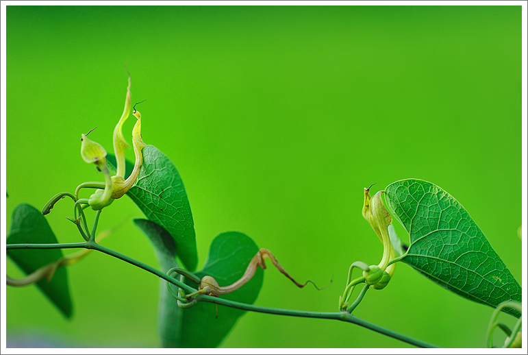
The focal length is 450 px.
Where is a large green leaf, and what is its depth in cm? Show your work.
Location: (449, 245)
Edges: (393, 183), (518, 316)
Apparent size = sqrt((518 - 393)^2 + (316 - 183)^2) = 183 px
Actual size ≈ 5.3 cm
Depth = focal length * actual size / apparent size = 450 * 5.3 / 183 = 13.0 cm
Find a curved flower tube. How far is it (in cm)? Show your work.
Location: (120, 147)
Edges: (101, 208), (129, 75)
Apparent size = sqrt((129 - 101)^2 + (208 - 75)^2) = 136 px
Actual size ≈ 3.9 cm
Depth = focal length * actual size / apparent size = 450 * 3.9 / 136 = 12.9 cm
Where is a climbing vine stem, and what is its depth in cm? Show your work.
Location: (225, 302)
Edges: (9, 244), (437, 347)
Apparent size = sqrt((437 - 9)^2 + (347 - 244)^2) = 440 px
Actual size ≈ 12.6 cm
Depth = focal length * actual size / apparent size = 450 * 12.6 / 440 = 12.9 cm
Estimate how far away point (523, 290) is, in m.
0.130
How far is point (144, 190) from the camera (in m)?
0.144
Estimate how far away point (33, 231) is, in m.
0.164
